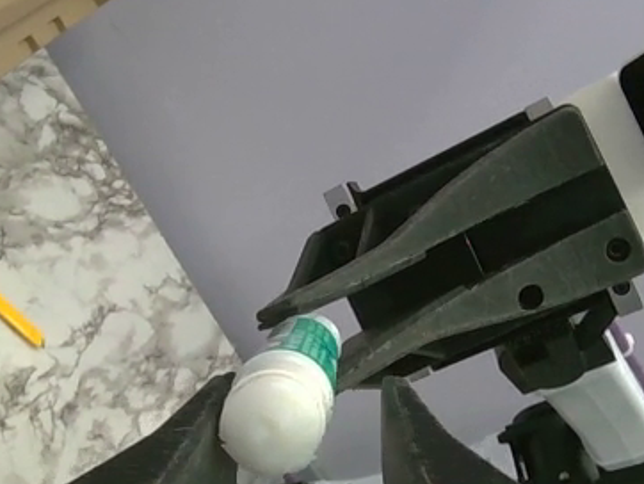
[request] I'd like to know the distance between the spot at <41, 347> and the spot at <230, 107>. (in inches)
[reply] approximately 14.3 in
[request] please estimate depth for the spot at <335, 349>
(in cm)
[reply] approximately 16.8 cm
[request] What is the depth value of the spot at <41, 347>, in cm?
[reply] approximately 64.1 cm
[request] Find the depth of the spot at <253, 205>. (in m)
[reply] approximately 0.887 m
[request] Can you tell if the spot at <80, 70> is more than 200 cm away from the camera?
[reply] nope
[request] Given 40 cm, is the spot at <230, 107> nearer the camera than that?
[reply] nope
